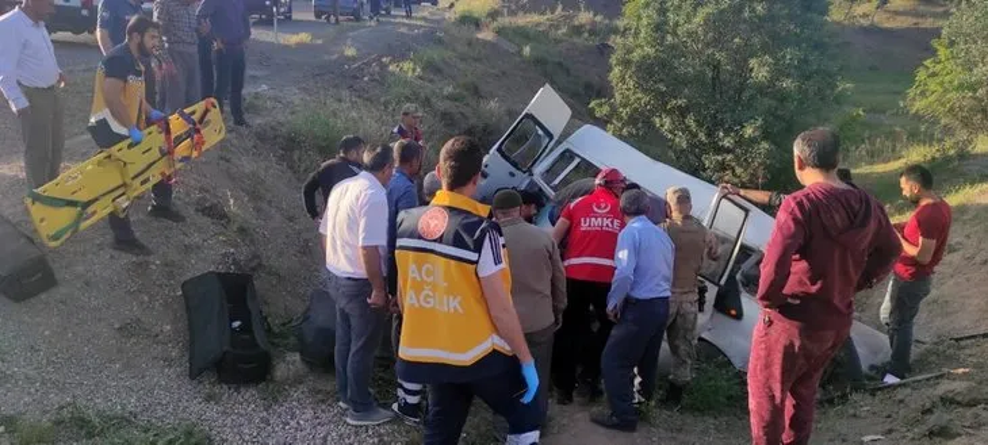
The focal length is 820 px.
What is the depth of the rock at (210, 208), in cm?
764.1
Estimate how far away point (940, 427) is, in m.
5.43
